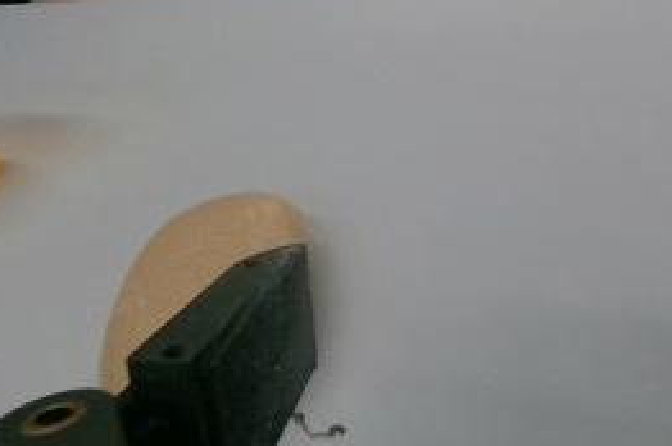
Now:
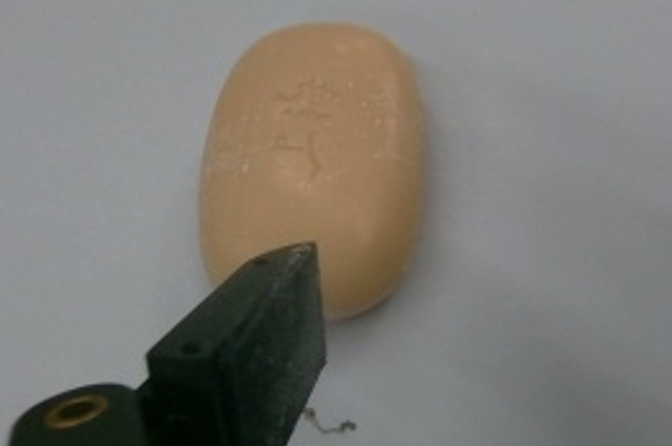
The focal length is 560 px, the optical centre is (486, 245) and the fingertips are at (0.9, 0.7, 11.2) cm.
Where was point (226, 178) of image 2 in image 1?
[126, 315]
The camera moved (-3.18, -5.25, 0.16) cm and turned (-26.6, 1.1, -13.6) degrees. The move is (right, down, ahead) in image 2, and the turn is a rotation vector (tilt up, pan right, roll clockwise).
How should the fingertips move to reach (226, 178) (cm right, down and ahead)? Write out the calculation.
Match in image 1: (126, 315)
Lens distortion: small
With the camera's turn undone = (126, 315) rotated by (26.6, -1.1, 13.6) degrees = (103, -53)
Parallax in y = -53 - 178 = -231 px
Pixels from centre = -53 - 245 = -298 px
Depth = (focal length * move down - pixels from centre * move ahead) / parallax = (560 * (-5.25) - (-298) * 0.16) / (-231) = (-2940 - (-47.68)) / (-231) = -2892.32 / (-231) = 12.5 cm
Right of the camera = (x - centre x) * depth / focal length = (226 - 486) * 12.5 / 560 = -5.8 cm
Down from the camera = (y - centre y) * depth / focal length = (178 - 245) * 12.5 / 560 = -1.5 cm
Offset = (right, down, depth) - fingertips = (-5.8, -1.5, 12.5) - (0.9, 0.7, 11.2) = (-6.7, -2.2, 1.3) cm
Between the fingers? no
